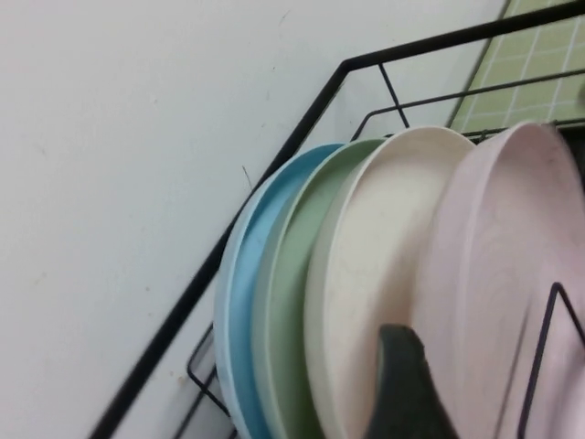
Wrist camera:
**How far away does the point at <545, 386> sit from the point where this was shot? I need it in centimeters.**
approx. 27.2 cm

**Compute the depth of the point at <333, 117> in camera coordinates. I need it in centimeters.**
approx. 46.5 cm

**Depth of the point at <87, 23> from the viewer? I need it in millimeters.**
approx. 310 mm

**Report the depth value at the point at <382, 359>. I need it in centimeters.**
approx. 9.5 cm

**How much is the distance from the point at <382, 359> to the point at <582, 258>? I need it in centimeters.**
approx. 24.7 cm

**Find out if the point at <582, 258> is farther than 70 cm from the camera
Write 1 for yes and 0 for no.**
0

